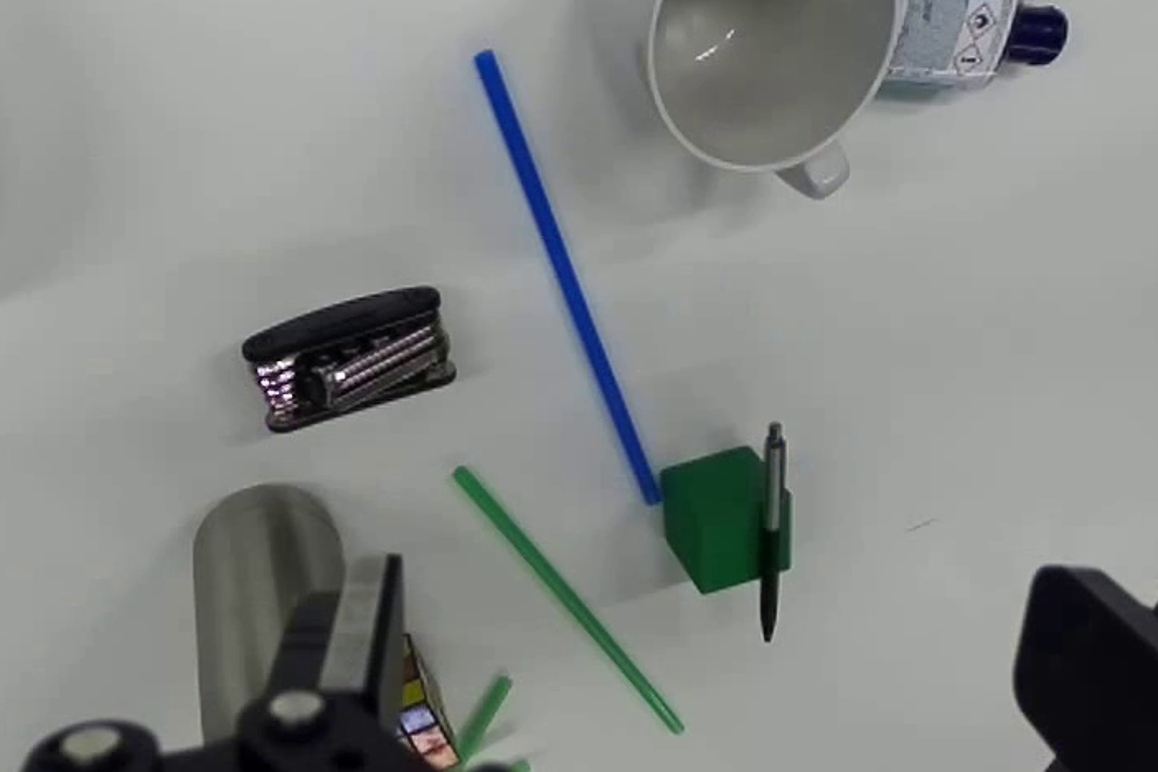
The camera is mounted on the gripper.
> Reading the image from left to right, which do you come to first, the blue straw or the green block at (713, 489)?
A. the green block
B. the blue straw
B
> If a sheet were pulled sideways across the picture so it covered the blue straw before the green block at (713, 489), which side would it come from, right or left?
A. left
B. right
A
